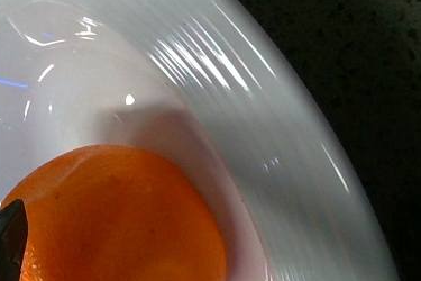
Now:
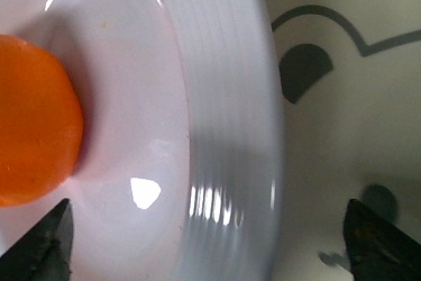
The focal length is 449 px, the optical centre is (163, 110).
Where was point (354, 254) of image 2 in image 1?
on the gripper
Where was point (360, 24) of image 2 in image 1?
out of view
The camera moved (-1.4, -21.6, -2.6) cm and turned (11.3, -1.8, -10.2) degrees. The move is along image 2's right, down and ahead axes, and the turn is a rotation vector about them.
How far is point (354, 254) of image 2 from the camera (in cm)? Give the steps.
In image 1: it moves with the camera, so can't triangulate
Depth: about 9.6 cm
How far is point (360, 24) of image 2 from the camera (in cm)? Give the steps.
In image 1: out of view, so can't triangulate
Depth: about 10.3 cm
